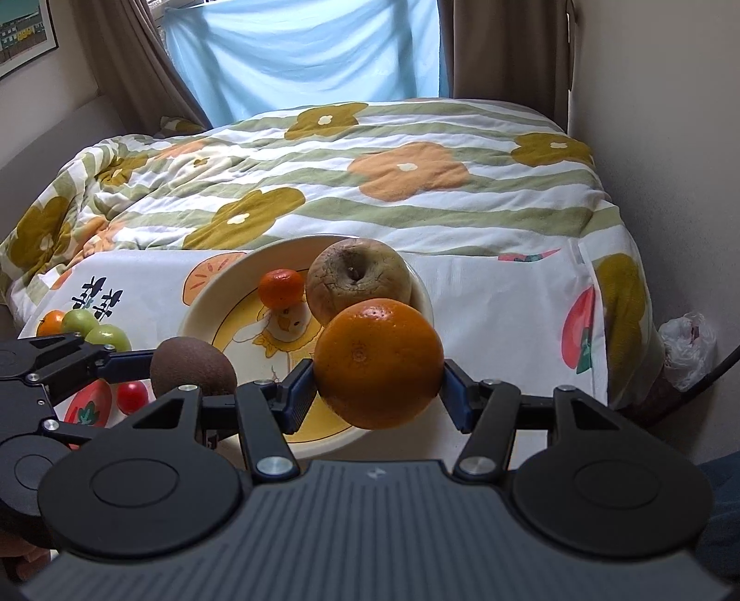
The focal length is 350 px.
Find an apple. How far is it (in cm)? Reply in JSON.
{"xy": [358, 270], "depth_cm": 22.5}
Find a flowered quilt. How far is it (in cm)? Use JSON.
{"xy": [435, 176], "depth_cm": 74.3}
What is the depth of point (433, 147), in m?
0.837
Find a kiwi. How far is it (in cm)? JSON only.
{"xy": [183, 359], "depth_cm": 15.5}
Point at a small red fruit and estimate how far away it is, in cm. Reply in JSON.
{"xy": [132, 395], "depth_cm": 22.0}
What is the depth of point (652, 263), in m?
0.650
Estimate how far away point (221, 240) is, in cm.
68.0
